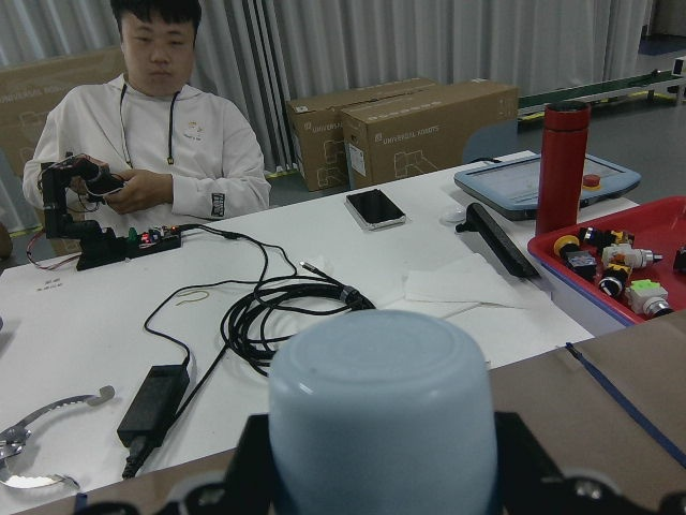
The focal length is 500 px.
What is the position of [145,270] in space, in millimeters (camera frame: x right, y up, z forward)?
(-368, -25, 919)

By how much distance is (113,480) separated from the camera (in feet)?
1.737

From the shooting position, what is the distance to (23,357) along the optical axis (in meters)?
0.734

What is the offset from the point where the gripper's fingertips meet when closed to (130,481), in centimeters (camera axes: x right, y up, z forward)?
(-19.9, -13.7, 27.3)

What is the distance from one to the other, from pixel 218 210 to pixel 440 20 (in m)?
2.572

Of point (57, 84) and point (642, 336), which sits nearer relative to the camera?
point (642, 336)

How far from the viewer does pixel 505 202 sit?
89.4cm

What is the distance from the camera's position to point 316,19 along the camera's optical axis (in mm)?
2981

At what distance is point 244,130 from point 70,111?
1.441 feet

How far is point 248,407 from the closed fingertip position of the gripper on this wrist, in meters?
0.471

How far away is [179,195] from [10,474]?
76.7 cm

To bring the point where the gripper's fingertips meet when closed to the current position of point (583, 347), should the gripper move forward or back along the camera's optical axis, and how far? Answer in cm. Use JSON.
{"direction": "forward", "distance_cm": 34.6}

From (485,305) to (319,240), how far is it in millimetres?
347

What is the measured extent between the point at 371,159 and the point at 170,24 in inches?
59.02

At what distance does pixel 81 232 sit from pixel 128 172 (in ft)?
0.873

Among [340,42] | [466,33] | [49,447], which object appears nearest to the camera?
[49,447]

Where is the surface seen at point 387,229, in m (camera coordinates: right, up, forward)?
(0.079, 0.053, 0.935)

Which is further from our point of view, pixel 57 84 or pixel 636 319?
pixel 57 84

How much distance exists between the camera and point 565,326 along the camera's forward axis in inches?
25.56

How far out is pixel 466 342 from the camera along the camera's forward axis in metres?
0.128

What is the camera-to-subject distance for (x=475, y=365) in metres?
0.120

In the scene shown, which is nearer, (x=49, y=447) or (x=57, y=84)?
(x=49, y=447)

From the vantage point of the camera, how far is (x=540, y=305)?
2.265 ft

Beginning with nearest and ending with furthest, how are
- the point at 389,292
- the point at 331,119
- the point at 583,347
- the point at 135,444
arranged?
1. the point at 583,347
2. the point at 135,444
3. the point at 389,292
4. the point at 331,119

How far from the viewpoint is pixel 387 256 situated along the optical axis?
0.851 metres

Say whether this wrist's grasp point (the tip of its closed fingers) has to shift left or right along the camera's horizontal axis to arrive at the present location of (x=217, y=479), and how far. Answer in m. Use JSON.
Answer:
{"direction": "left", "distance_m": 0.121}

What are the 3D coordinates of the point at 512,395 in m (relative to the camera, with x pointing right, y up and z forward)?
(0.157, -0.129, 0.466)
